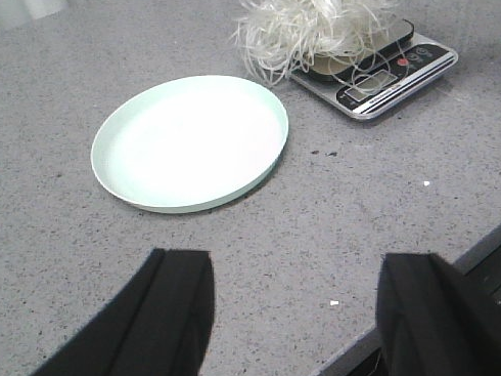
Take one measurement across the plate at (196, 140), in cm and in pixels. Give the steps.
Actual size ~ 17.9 cm
Edges: (93, 168), (287, 120)
Size in the image = sqrt((287 - 93)**2 + (168 - 120)**2) = 200 px
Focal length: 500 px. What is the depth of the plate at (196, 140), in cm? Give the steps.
Distance = focal length * actual size / size in the image = 500 * 17.9 / 200 = 44.8 cm
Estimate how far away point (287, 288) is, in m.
0.369
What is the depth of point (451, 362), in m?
0.082
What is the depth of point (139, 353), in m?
0.079
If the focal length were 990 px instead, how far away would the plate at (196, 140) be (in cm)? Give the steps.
Distance = focal length * actual size / size in the image = 990 * 17.9 / 200 = 88.6 cm
